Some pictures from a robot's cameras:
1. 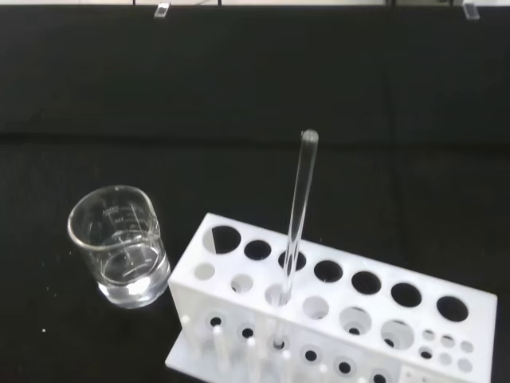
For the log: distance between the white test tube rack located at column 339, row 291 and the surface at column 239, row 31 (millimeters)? 529
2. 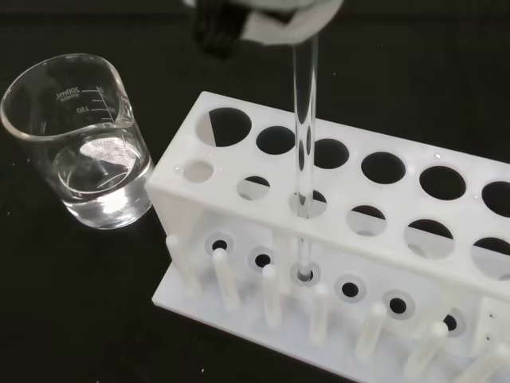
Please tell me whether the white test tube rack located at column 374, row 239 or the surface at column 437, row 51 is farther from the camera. surface at column 437, row 51
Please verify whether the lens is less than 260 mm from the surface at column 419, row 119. No.
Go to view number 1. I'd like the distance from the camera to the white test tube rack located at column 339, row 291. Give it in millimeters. 351
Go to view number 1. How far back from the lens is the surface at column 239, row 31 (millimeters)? 762
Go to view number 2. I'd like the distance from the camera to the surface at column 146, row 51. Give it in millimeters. 436
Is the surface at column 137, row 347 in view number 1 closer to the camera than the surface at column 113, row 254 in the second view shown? No.
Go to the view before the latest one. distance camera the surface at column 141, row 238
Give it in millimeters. 383
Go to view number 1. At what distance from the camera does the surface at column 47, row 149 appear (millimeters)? 595
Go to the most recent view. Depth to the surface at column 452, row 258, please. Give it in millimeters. 212
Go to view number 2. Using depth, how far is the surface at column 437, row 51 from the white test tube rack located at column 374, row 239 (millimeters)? 258
